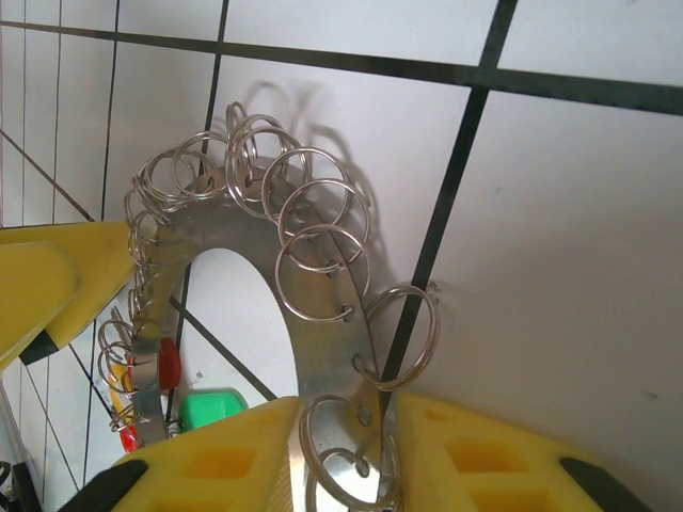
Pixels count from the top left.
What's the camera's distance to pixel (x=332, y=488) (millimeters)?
around 100mm
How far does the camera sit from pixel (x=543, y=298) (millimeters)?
around 75mm
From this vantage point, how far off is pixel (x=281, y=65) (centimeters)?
around 12.1cm
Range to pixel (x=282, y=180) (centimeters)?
around 11.9cm
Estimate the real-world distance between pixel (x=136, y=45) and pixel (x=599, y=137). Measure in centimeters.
around 19.7cm
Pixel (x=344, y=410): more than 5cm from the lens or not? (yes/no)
yes
